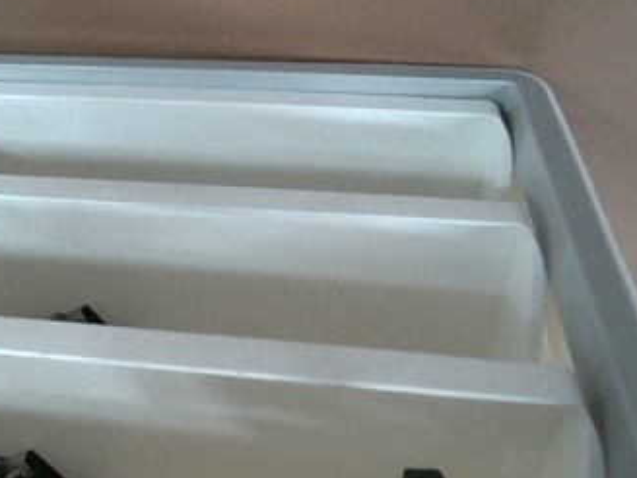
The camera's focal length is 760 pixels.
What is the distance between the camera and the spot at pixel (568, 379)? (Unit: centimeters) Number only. 19.8
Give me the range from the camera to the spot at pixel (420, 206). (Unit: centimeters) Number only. 24.5
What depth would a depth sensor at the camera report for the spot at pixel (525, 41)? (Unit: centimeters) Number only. 29.3
